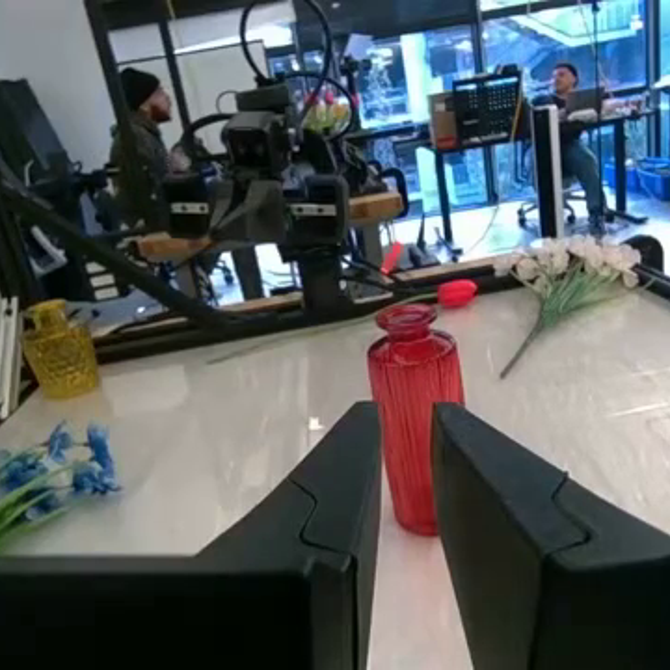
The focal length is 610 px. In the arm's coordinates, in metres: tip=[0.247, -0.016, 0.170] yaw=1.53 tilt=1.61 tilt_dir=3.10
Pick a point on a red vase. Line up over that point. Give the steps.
Red vase: at (414, 417)
Spot straight below the gripper: below the picture
Offset right in the picture ≈ 0.003 m
Offset up in the picture ≈ 0.205 m
Picture right, in the arm's axes = (cos(yaw), sin(yaw)) = (cos(1.53), sin(1.53)) = (0.041, 0.999)
Picture up, in the arm's axes = (-sin(yaw), cos(yaw)) = (-0.999, 0.041)
Move = offset right * picture right + offset up * picture up = 0.003 * (0.041, 0.999) + 0.205 * (-0.999, 0.041) = (-0.205, 0.011) m
Goal = tip + move = (0.247, -0.016) + (-0.205, 0.011) = (0.042, -0.005) m
Length of the move = sqrt((-0.205)^2 + 0.011^2) = 0.205 m
Lined up to begin with (within 0.02 m)? 0.205 >= 0.02, so no
